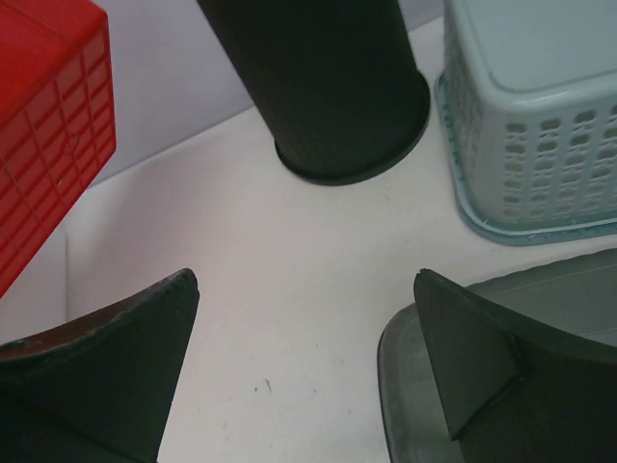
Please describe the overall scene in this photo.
The photo looks down at a pale surface with several objects around its edges, and two dark gripper fingers reach in from the bottom corners. A red item with a grid pattern is at the upper left, a black cylindrical object stands at the top, and a pale blue-grey basket with holes is at the upper right. A flat grey object with a rounded corner lies at the lower right, partly hidden by a gripper finger.
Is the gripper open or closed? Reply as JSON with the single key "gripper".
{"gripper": "open"}
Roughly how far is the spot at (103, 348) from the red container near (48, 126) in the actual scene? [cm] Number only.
34.4
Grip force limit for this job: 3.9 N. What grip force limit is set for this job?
3.9 N
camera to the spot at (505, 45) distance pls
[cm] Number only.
29.2
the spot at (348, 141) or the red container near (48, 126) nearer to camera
red container near (48, 126)
